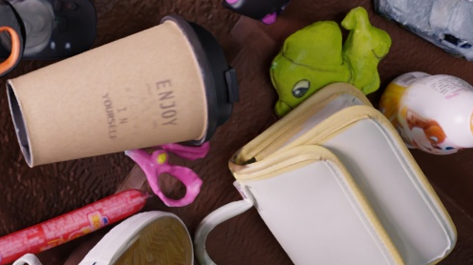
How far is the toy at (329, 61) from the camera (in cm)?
67.9
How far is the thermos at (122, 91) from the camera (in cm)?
59.8
